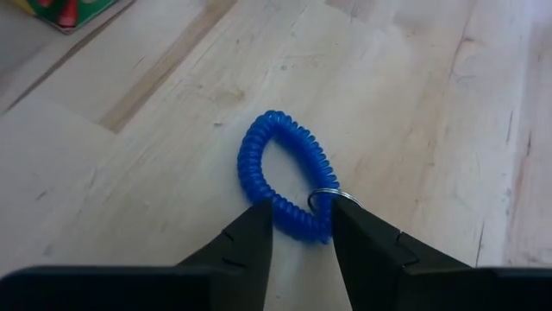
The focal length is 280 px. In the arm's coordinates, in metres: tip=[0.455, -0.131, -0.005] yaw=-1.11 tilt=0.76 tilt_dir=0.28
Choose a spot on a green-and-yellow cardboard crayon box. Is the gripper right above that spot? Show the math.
Green-and-yellow cardboard crayon box: at (65, 13)
Spot straight below the gripper: (302, 208)
Gap right in the image: about -0.115 m
Gap up in the image: about 0.094 m
Image right, in the arm's axes = (cos(yaw), sin(yaw)) = (cos(-1.11), sin(-1.11)) = (0.445, -0.896)
Image up, in the arm's axes = (-sin(yaw), cos(yaw)) = (0.896, 0.445)
Move = gap right * image right + gap up * image up = -0.115 * (0.445, -0.896) + 0.094 * (0.896, 0.445) = (0.033, 0.145) m
New position = tip + move = (0.455, -0.131) + (0.033, 0.145) = (0.488, 0.014) m
Length of the move = sqrt(0.033^2 + 0.145^2) = 0.149 m
Lined up (within 0.02 m)? 0.149 >= 0.02, so no
